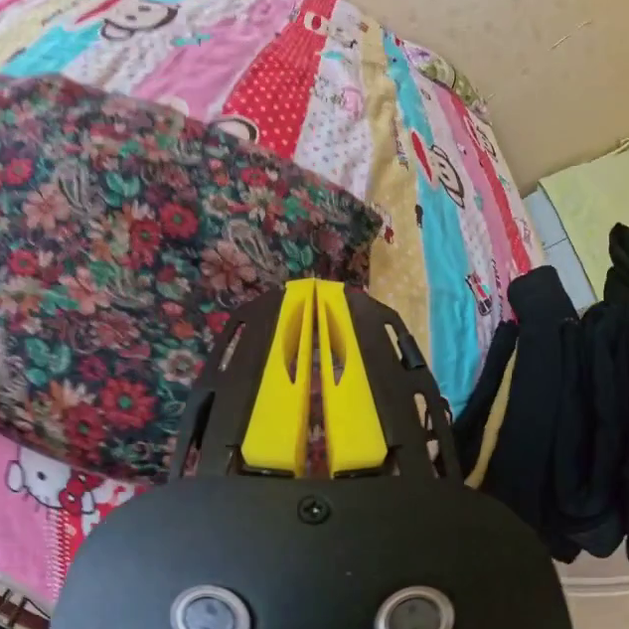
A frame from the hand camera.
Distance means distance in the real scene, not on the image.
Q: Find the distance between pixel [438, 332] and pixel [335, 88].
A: 0.479 m
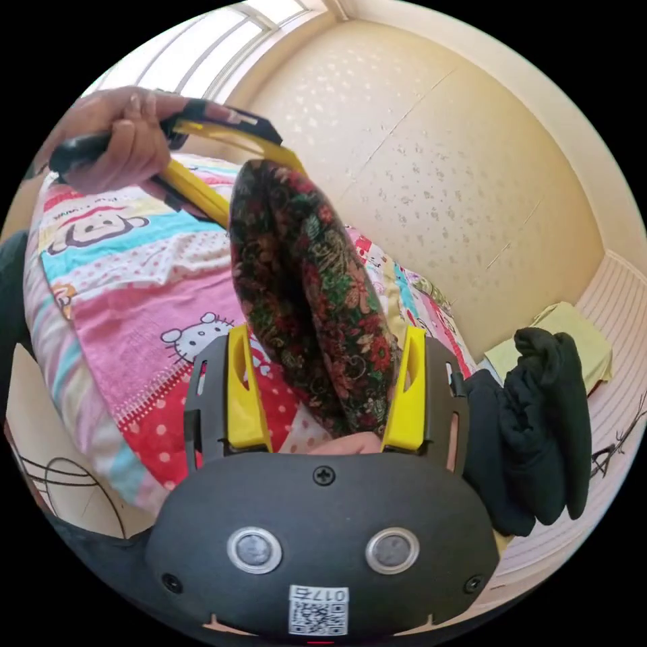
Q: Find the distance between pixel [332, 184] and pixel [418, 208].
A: 0.757 m
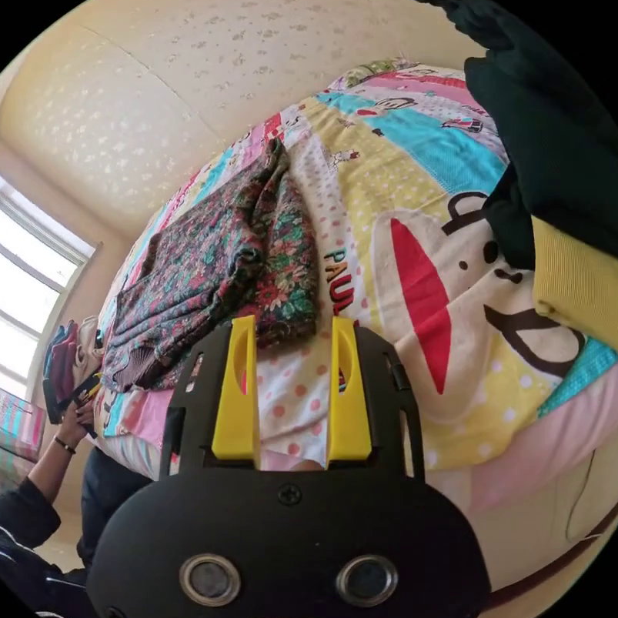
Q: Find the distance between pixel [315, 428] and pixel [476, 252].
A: 0.190 m
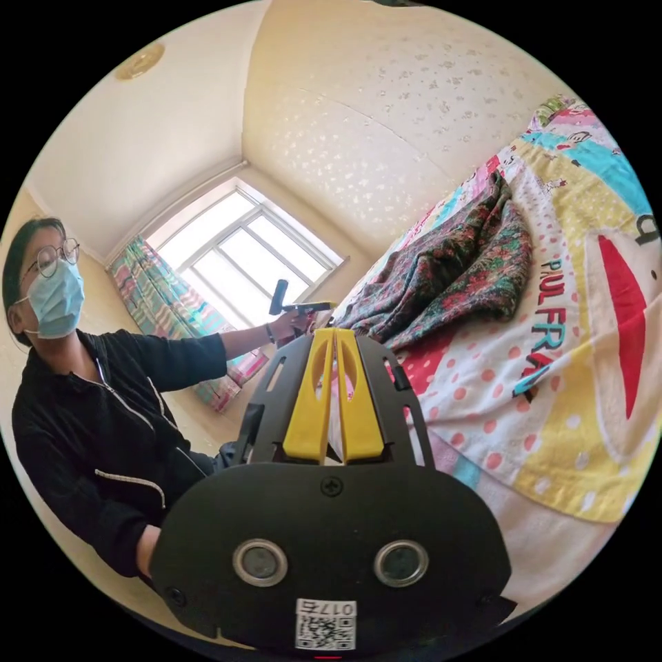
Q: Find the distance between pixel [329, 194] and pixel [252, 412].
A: 2.571 m
